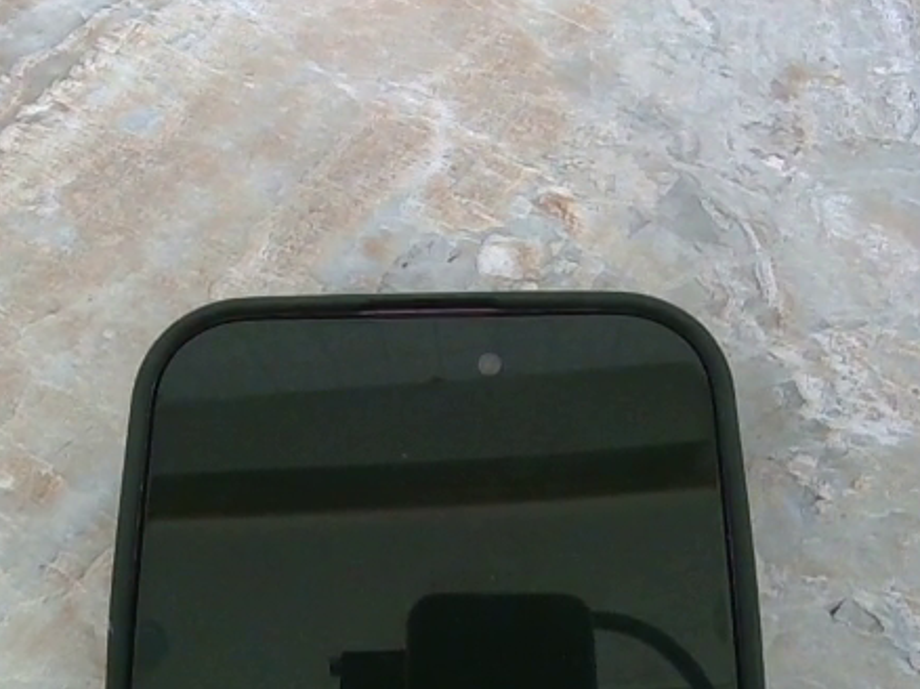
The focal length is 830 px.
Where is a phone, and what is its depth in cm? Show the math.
Pixel: (435, 687)
Edges: (112, 627), (757, 627)
Size in pixels = 757 − 112 = 645 px
True size ≈ 7.4 cm
Distance = focal length × true size ÷ size in pixels = 830 × 7.4 ÷ 645 = 9.5 cm
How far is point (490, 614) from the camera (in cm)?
9.3
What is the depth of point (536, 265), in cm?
11.7
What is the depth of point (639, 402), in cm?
9.9
